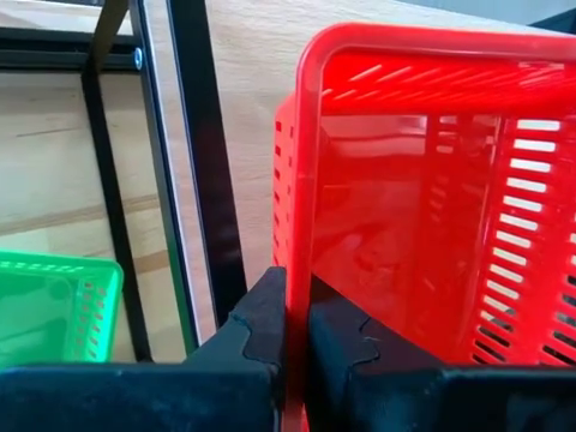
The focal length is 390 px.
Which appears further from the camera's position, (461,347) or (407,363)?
(461,347)

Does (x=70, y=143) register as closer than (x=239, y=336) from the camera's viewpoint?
No

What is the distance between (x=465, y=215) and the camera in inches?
7.38

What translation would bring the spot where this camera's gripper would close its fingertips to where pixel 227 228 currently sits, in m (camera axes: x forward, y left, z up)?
(0.000, 0.019, 0.016)

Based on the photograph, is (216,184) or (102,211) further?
(102,211)

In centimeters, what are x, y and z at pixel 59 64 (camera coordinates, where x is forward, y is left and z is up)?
(23.1, 14.3, 9.5)

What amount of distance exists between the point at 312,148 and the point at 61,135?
227 mm

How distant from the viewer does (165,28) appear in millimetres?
119

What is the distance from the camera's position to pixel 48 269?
23.1 cm

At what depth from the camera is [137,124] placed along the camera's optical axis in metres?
0.270

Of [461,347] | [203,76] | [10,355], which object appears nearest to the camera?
[203,76]

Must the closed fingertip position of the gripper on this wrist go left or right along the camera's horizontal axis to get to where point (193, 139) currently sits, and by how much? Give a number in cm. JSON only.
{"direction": "left", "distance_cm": 2.8}

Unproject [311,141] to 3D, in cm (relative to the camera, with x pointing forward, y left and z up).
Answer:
(7.5, -0.4, 1.4)

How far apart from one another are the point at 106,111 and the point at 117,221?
0.076 m

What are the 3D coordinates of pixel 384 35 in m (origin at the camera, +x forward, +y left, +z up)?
(0.075, -0.018, 0.034)

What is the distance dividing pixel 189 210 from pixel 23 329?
18.2cm

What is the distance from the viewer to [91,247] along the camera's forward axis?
9.87 inches

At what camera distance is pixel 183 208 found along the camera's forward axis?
126 millimetres

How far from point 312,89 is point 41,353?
9.88 inches

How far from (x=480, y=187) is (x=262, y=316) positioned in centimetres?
15.0

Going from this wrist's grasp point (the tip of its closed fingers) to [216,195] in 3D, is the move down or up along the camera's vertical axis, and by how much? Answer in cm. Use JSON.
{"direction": "up", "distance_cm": 2.6}

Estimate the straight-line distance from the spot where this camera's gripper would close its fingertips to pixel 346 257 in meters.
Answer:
0.072

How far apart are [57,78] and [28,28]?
3.1cm

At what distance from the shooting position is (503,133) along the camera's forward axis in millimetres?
185

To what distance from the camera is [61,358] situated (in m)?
0.238

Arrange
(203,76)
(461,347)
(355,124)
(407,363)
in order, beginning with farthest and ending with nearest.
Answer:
(461,347), (355,124), (203,76), (407,363)

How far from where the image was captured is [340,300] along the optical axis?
84mm
